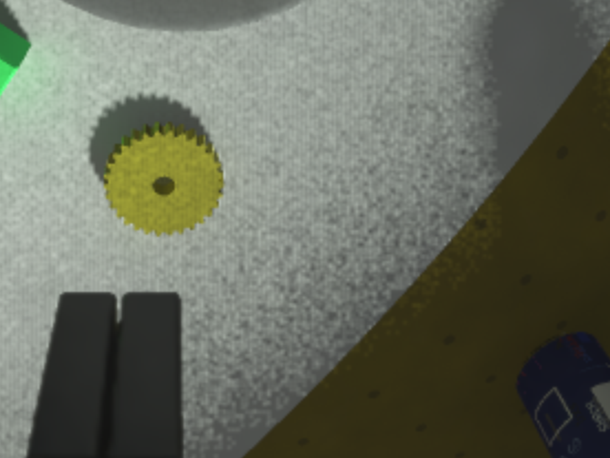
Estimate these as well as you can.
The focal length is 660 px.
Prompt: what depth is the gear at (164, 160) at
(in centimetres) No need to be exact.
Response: around 23 centimetres

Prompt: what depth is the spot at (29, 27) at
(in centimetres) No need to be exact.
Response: around 20 centimetres

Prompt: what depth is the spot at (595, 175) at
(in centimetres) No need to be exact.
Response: around 28 centimetres

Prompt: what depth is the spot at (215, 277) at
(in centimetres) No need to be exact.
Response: around 27 centimetres

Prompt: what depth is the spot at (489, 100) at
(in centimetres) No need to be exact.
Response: around 25 centimetres

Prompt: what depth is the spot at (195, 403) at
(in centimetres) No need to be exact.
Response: around 31 centimetres

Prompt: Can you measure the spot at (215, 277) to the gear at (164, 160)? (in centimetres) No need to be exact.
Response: around 6 centimetres

